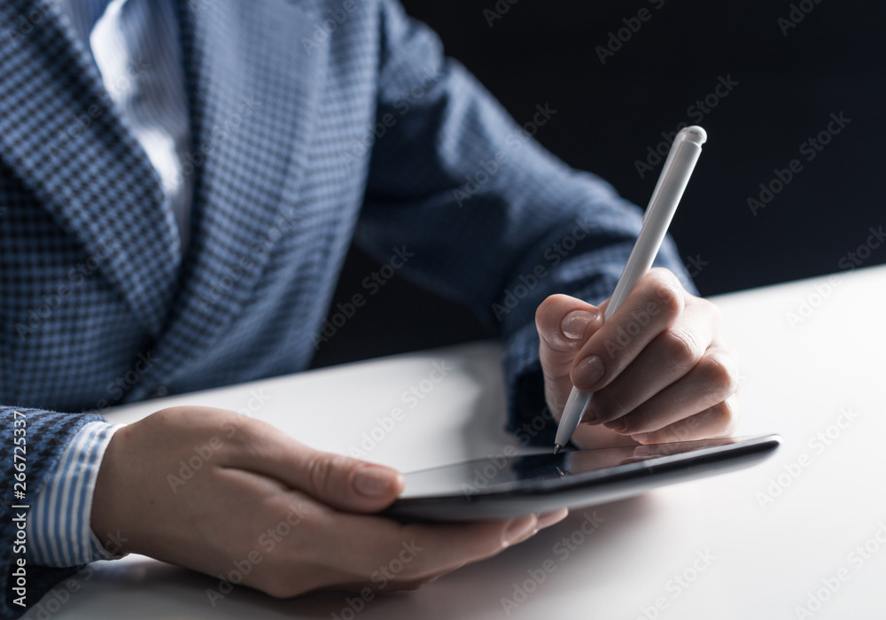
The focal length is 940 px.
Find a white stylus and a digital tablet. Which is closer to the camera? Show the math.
White stylus: at (641, 250), depth ≈ 42.5 cm
Digital tablet: at (567, 477), depth ≈ 33.1 cm
Compare the depths: 33.1 < 42.5
Closer: digital tablet
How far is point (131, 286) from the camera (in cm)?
56.7
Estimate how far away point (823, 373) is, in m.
0.602
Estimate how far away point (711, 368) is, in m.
0.471
